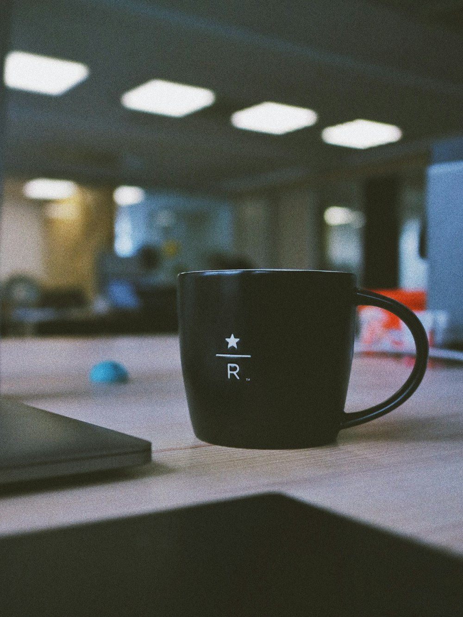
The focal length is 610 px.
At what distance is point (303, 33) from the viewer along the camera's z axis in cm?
332

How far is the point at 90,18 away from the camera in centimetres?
330

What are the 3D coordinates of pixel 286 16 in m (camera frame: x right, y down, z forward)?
(0.27, -1.46, 3.03)

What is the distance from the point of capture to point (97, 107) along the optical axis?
4930mm

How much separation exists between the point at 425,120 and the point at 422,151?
3.60 feet

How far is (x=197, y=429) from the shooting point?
33cm

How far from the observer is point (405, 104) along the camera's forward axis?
4.78 m

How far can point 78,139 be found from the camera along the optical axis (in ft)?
20.0

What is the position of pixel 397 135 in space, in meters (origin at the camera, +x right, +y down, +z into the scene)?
(1.60, -1.67, 5.86)

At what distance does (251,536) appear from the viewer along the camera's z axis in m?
0.21

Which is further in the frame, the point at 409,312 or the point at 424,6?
the point at 424,6

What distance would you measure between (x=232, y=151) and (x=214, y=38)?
3.07m

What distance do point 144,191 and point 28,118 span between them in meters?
3.24

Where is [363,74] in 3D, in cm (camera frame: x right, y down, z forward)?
(89, -158, 409)

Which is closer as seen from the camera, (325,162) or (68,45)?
(68,45)

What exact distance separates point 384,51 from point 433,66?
0.53 metres

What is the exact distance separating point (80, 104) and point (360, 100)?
221cm

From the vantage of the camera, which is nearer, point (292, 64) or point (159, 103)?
point (292, 64)

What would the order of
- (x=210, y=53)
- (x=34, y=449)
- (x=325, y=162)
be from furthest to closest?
(x=325, y=162) > (x=210, y=53) > (x=34, y=449)

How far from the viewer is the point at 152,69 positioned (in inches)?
160

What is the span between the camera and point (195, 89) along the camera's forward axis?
450 cm

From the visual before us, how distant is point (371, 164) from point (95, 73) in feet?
12.3

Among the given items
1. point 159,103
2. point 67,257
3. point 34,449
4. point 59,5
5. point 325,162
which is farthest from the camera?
point 67,257
